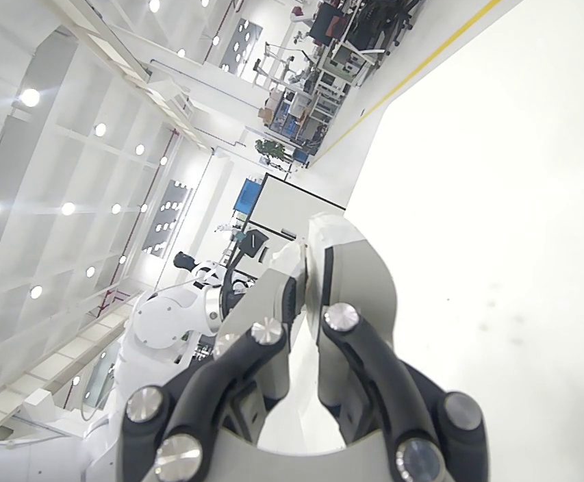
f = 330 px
- Guess how far the spot at pixel (379, 268) is from the lens. (in centimeters)
- 10.4 cm
- What is the distance between the spot at pixel (217, 197) and the spot at pixel (233, 27), measured point to point? (in centimeters)
- 314.9 cm
- Tell me: the spot at pixel (468, 116) or the spot at pixel (346, 394), which is nearer the camera?
- the spot at pixel (346, 394)
